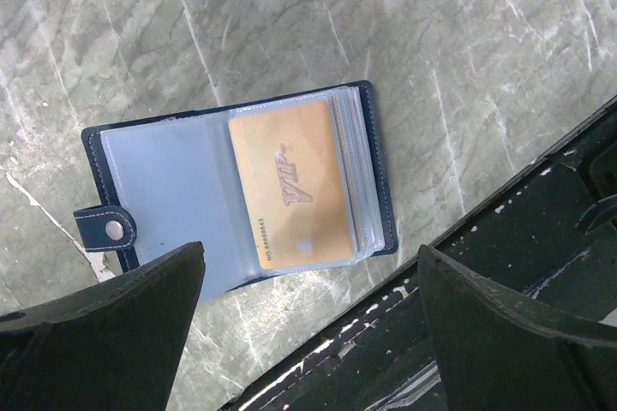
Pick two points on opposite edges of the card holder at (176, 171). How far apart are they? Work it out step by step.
True span ~ 16.3 cm
Edges: (78, 225), (386, 173)
Span in the image = sqrt((386 - 78)**2 + (225 - 173)**2) = 312 px
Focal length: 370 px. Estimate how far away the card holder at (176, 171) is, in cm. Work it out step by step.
Depth = focal length * true span / span in the image = 370 * 16.3 / 312 = 19.3 cm
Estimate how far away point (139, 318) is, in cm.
9.8
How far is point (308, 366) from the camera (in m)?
0.244
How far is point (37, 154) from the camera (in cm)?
20.5
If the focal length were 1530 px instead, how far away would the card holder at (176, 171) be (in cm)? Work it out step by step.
Depth = focal length * true span / span in the image = 1530 * 16.3 / 312 = 79.9 cm
